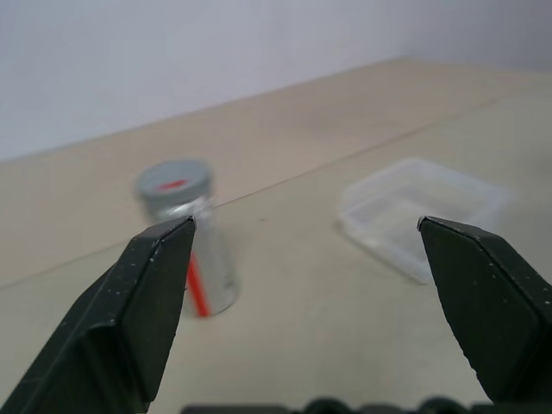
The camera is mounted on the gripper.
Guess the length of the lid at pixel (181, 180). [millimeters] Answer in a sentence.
Taking its longest dimension, the lid at pixel (181, 180) measures about 45 mm.
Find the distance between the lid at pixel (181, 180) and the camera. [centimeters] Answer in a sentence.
The depth of the lid at pixel (181, 180) is 21.3 cm.
